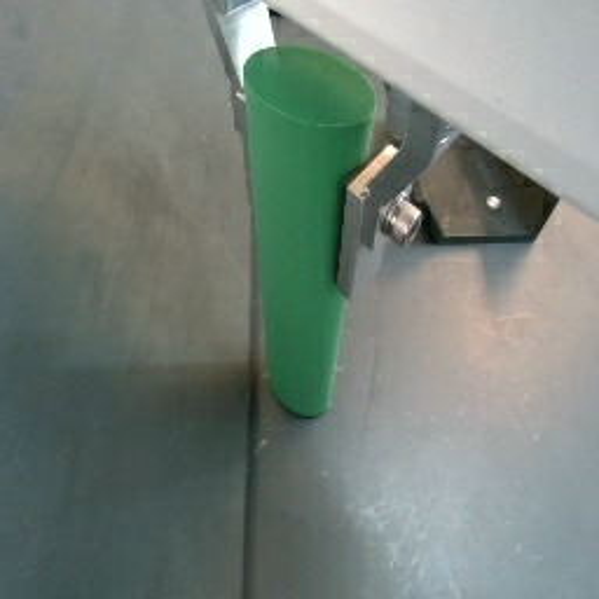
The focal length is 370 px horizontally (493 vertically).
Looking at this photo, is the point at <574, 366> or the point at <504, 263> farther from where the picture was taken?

the point at <504, 263>

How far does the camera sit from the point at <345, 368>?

9.3 inches

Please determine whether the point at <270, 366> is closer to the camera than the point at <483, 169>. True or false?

true

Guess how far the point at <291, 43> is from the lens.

16.5 inches

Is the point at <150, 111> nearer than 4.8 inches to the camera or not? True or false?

false

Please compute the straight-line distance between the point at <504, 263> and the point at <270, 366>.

7.6 inches

